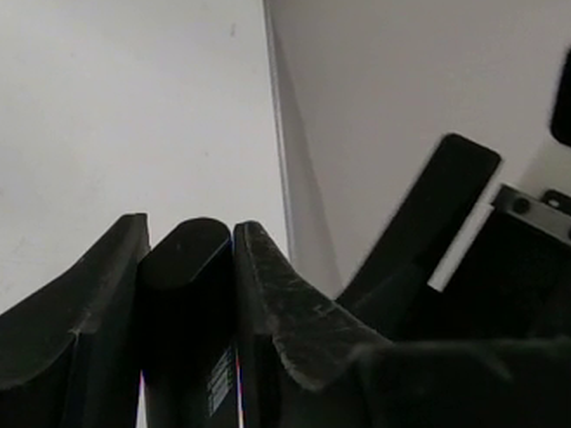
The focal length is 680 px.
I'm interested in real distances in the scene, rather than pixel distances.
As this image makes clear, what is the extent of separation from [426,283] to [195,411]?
0.107m

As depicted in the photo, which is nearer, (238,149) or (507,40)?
(238,149)

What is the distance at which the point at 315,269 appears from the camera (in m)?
0.875

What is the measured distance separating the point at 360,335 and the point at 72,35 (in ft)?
1.445

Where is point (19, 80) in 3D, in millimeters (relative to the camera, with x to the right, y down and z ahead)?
(-170, -85, 413)

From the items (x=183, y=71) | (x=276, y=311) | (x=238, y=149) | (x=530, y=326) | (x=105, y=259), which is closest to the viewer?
(x=276, y=311)

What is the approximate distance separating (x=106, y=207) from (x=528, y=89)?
0.557m

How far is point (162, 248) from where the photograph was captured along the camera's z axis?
135 mm

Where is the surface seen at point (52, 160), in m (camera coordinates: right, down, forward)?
(-0.154, -0.035, 0.436)

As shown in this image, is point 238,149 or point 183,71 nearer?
point 183,71

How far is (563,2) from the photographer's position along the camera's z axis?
2.699 feet

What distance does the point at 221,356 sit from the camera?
14.3 cm

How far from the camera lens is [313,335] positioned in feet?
0.278

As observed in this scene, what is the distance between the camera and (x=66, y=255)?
0.436 metres

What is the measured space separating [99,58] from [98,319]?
44.4 cm

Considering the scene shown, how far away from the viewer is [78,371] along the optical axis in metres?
0.080

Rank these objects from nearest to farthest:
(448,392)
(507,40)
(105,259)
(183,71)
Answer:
(448,392), (105,259), (183,71), (507,40)

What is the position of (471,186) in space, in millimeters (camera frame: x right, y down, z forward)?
(60, -10, 231)

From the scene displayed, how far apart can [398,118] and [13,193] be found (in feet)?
1.882

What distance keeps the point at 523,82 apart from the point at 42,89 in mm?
598

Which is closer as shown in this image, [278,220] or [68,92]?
[68,92]

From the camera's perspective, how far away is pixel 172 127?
1.925 feet

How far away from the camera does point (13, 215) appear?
396 millimetres
